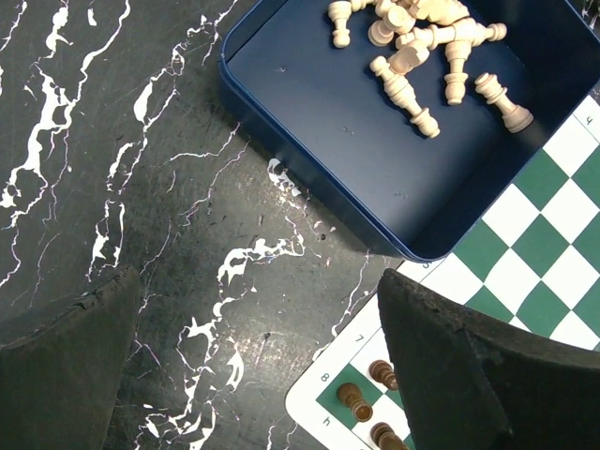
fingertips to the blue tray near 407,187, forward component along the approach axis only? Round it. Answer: Still 13 centimetres.
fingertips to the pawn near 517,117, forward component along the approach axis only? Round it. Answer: Still 16 centimetres.
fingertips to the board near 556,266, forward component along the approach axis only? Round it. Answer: Still 10 centimetres.
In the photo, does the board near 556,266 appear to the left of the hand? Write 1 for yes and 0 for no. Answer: 0
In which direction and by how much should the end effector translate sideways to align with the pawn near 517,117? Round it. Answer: Around 18 centimetres right.
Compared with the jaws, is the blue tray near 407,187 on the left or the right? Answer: Right, that's it.
